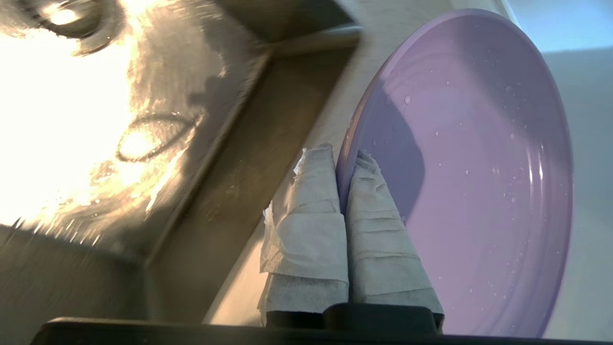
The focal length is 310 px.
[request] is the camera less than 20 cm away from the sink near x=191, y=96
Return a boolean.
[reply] false
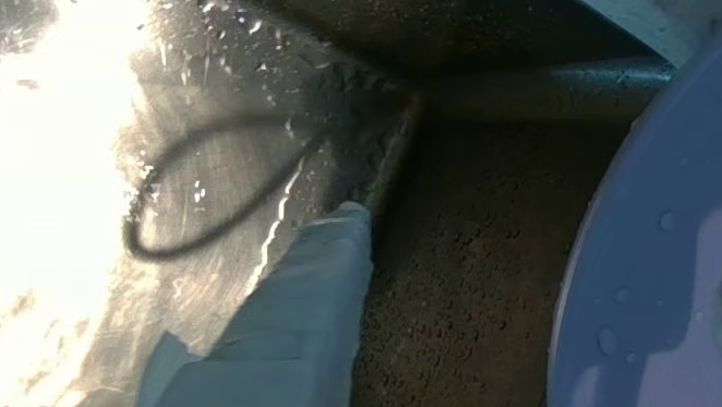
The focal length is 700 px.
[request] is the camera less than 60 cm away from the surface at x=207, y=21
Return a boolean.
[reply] true
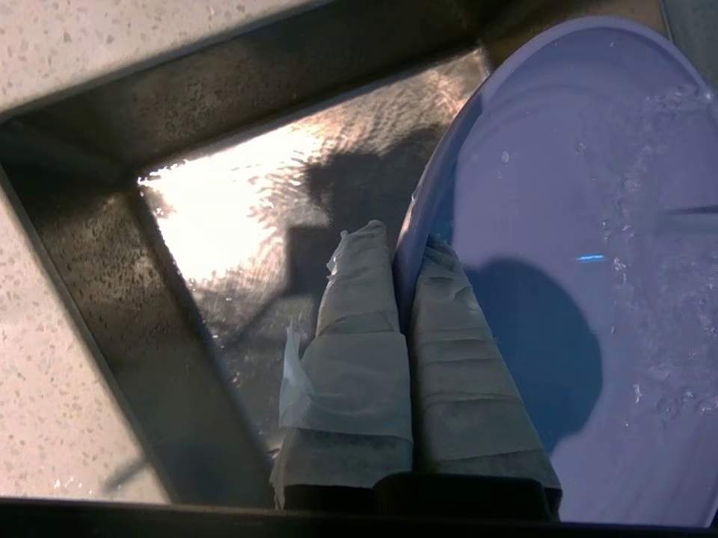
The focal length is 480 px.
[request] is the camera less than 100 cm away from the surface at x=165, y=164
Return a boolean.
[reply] true
